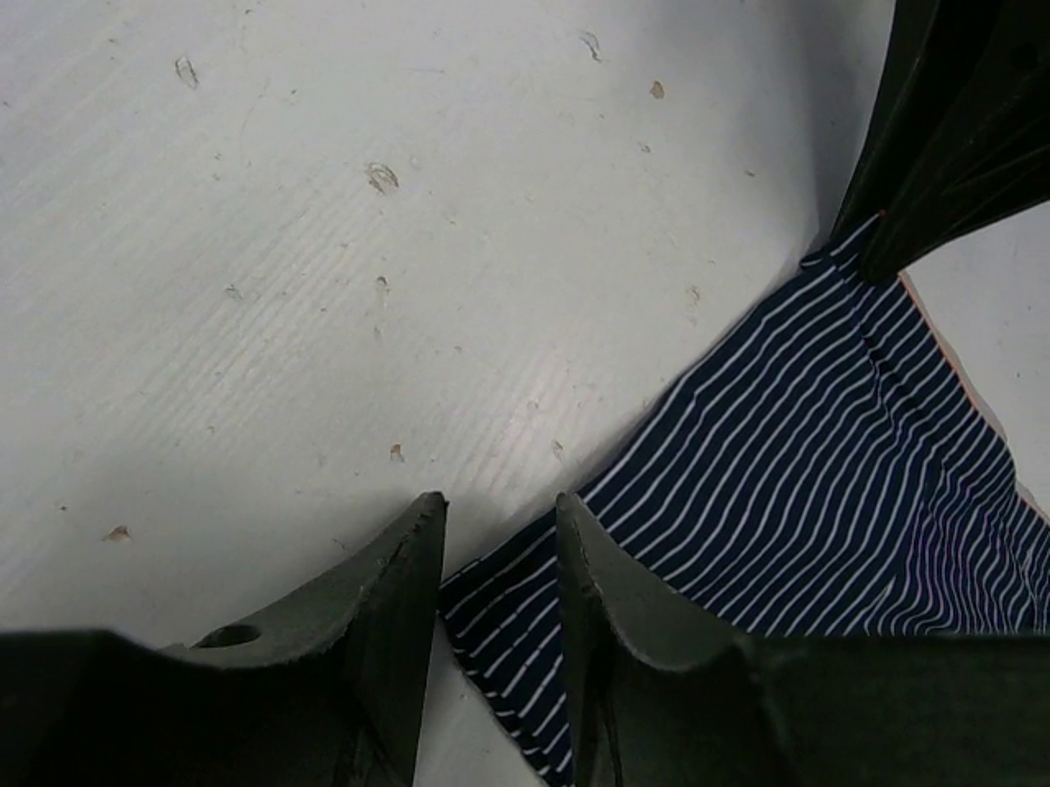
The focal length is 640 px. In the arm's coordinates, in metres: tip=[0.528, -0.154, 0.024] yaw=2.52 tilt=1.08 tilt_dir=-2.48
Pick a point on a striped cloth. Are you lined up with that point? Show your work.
Striped cloth: at (817, 484)
Spot straight below the gripper: (480, 504)
Offset right in the picture ≈ 0.126 m
Offset up in the picture ≈ 0.008 m
Picture right, in the arm's axes = (cos(yaw), sin(yaw)) = (cos(2.52), sin(2.52)) = (-0.813, 0.582)
Picture up, in the arm's axes = (-sin(yaw), cos(yaw)) = (-0.582, -0.813)
Move = offset right * picture right + offset up * picture up = 0.126 * (-0.813, 0.582) + 0.008 * (-0.582, -0.813) = (-0.107, 0.067) m
Goal = tip + move = (0.528, -0.154) + (-0.107, 0.067) = (0.421, -0.087) m
Distance to move = sqrt((-0.107)^2 + 0.067^2) = 0.126 m
Lined up (within 0.02 m)? 0.126 >= 0.02, so no
